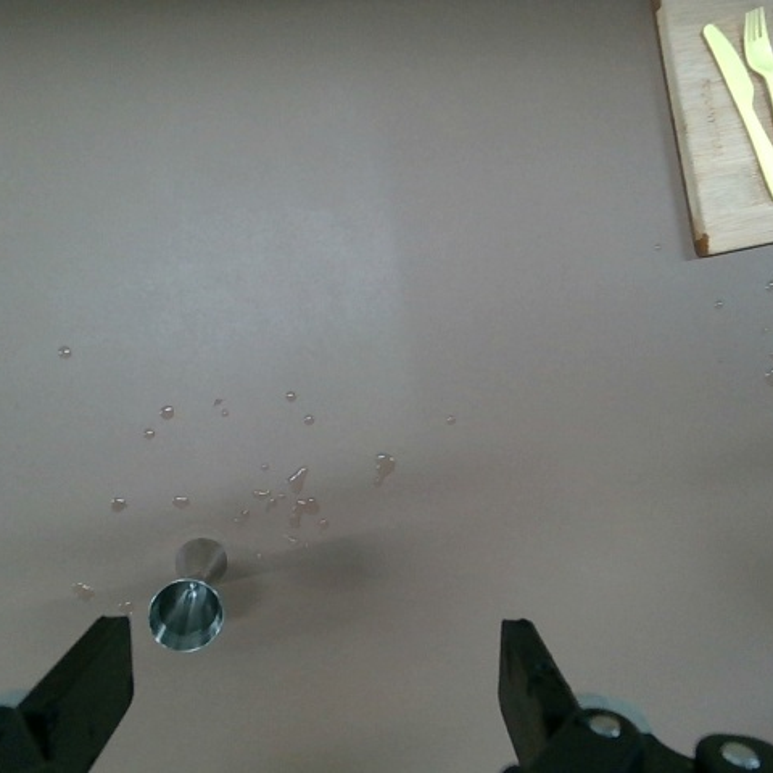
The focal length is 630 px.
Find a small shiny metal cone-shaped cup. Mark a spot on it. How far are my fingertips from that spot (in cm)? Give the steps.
Where the fingertips would meet: at (319, 628), depth ~ 16.4 cm
Small shiny metal cone-shaped cup: at (186, 611), depth ~ 41.8 cm
Ahead = object depth - fingertip depth = 41.8 - 16.4 = 25.4 cm
Right of the fingertips ~ -10.6 cm
Down from the fingertips ~ 8.5 cm
Distance = sqrt(ahead**2 + right**2 + down**2) = sqrt(25.4**2 + (-10.6)**2 + 8.5**2) = 28.8 cm
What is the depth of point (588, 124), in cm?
55.2
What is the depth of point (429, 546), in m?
0.545
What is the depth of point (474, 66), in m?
0.533
